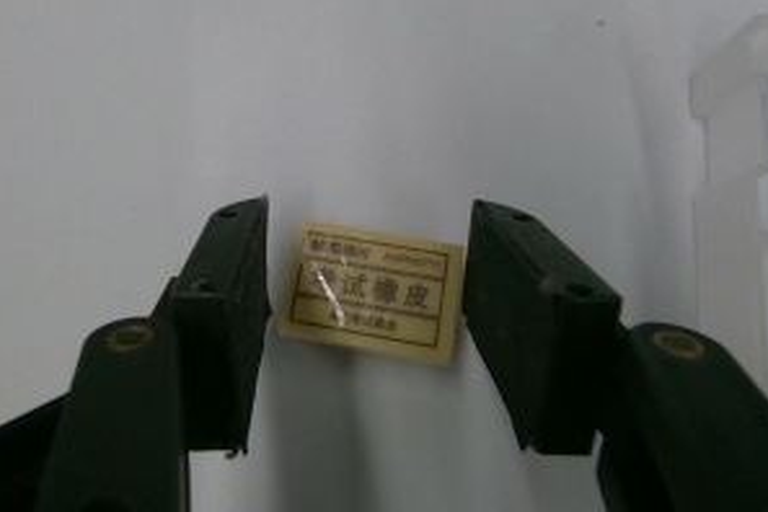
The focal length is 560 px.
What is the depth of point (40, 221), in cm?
12.9
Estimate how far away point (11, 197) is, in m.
0.131
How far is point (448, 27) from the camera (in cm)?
13.2
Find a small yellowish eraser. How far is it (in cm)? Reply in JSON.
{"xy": [376, 285], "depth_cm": 10.6}
